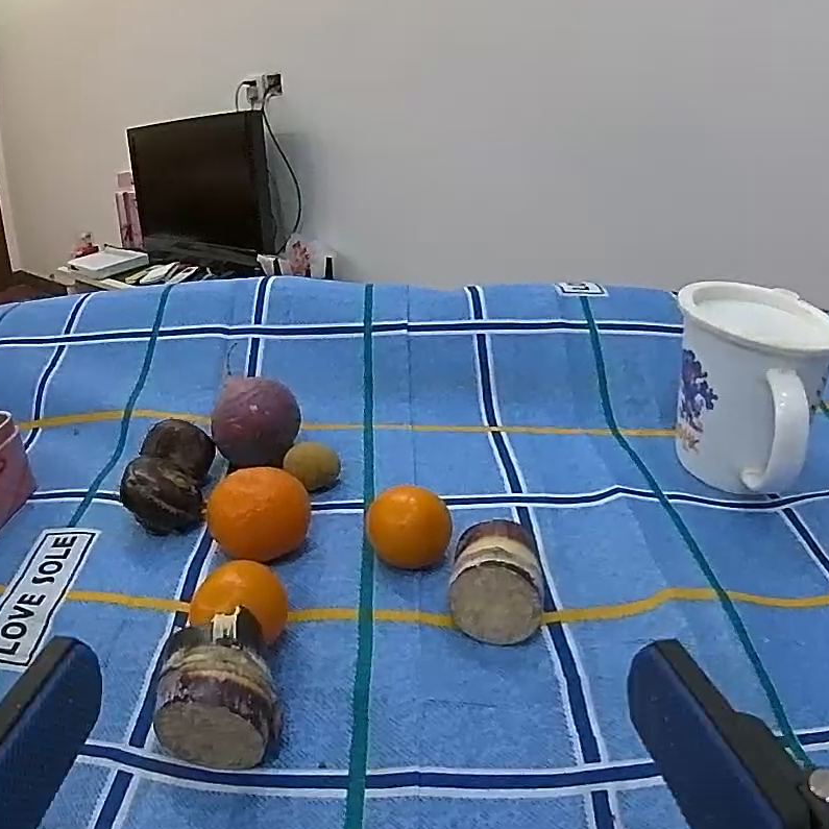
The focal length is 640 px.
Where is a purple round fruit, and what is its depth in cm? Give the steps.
Location: (259, 421)
Edges: (212, 421), (300, 421)
Size in the image = 300 − 212 = 88 px
Physical size ≈ 4.8 cm
Depth = focal length × physical size ÷ size in the image = 640 × 4.8 ÷ 88 = 34.9 cm
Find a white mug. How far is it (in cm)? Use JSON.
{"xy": [757, 360], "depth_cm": 26.9}
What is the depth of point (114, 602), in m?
0.262
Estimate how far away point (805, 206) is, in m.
0.904
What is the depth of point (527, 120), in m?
1.233
